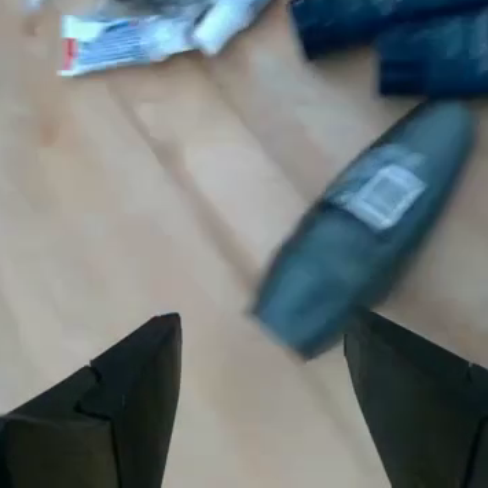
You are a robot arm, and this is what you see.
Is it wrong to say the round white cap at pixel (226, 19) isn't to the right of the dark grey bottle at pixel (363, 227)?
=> no
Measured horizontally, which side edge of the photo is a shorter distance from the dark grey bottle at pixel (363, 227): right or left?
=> right
